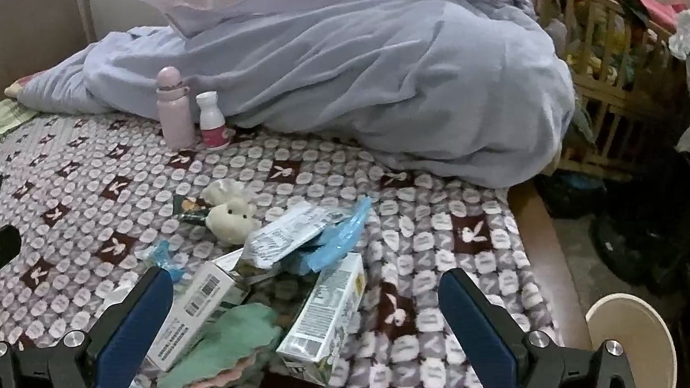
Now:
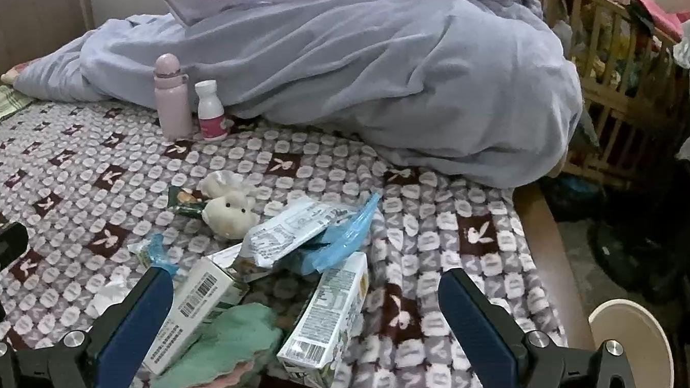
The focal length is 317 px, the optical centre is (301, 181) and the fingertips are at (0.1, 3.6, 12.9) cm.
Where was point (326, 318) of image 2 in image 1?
[322, 315]
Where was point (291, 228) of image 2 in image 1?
[289, 232]
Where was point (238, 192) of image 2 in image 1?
[239, 199]
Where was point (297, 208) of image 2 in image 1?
[295, 213]
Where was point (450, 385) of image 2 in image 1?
[444, 378]
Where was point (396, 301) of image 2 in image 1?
[392, 299]
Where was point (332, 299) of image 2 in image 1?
[328, 297]
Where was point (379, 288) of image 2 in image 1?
[375, 287]
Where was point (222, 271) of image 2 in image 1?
[225, 273]
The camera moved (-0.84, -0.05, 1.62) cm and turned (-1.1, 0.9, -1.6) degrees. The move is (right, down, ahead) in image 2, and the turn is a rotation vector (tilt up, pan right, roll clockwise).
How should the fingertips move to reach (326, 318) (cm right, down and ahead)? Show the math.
Match in image 1: (322, 315)
Lens distortion: small
Corrected for the turn = (322, 315) rotated by (1.1, -0.9, 1.6) degrees = (313, 308)
Shift in x = 313 - 326 = -13 px
Pixels from centre = 313 - 301 = 12 px
Depth = (focal length × move right - pixels from centre × move ahead) / shift = (317 × (-0.84) - 12 × 1.62) / (-13) = (-266.28 - 19.44) / (-13) = -285.72 / (-13) = 22.0 cm
Right of the camera ≈ 1.9 cm
Down from the camera ≈ 10.2 cm
Offset = (right, down, depth) - fingertips = (1.9, 10.2, 22.0) - (0.1, 3.6, 12.9) = (1.8, 6.6, 9.1) cm
If I closed now, would that point be between the fingertips? no
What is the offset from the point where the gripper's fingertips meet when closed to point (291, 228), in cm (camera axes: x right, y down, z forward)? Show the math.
Match in image 1: (289, 232)
Lens distortion: small
Corrected for the turn = (289, 232) rotated by (1.1, -0.9, 1.6) degrees = (283, 225)
Shift in x = 283 - 291 = -8 px, too small to triangulate
Depth ≈ 28.1 cm
Right of the camera = (x - centre x) × depth / focal length = (291 - 301) × 28.1 / 317 = -0.9 cm
Down from the camera = (y - centre y) × depth / focal length = (228 - 181) × 28.1 / 317 = 4.2 cm
Offset = (right, down, depth) - fingertips = (-0.9, 4.2, 28.1) - (0.1, 3.6, 12.9) = (-1.0, 0.6, 15.2) cm
If I closed now, would that point be between the fingertips? no
